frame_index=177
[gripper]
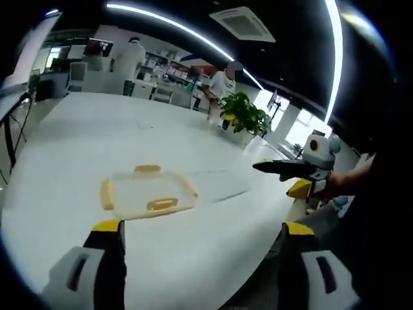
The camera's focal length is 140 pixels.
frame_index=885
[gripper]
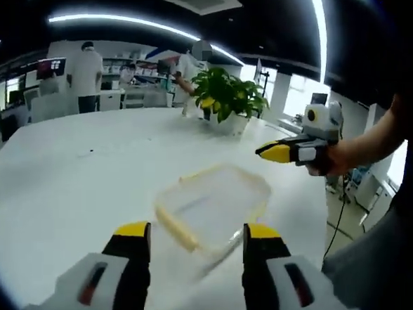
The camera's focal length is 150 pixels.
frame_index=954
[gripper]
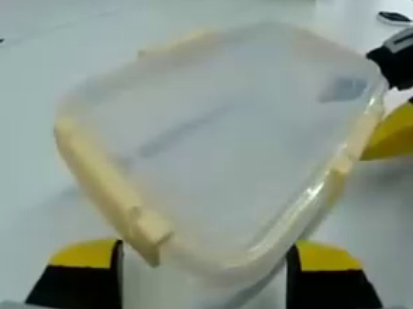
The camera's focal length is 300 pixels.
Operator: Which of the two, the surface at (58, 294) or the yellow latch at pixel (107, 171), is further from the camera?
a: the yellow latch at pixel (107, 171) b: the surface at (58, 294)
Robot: a
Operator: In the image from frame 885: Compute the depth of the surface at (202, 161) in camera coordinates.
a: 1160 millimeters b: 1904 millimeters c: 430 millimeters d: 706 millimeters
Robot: c
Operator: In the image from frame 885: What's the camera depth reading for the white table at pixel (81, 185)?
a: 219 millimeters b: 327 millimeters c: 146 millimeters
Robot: a
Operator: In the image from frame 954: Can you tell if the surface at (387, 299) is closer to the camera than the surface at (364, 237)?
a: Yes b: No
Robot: a
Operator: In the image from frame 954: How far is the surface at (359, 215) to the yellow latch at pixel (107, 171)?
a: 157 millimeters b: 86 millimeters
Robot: a
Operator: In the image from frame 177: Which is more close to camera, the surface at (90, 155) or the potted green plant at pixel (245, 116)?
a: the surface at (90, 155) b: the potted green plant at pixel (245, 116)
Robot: a
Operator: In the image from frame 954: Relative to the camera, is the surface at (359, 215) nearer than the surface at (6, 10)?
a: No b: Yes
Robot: b
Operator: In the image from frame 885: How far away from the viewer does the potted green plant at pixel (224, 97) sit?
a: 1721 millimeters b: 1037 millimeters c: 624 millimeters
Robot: c
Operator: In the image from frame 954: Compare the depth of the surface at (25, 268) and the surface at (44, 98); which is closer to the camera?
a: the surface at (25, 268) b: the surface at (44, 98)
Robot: a
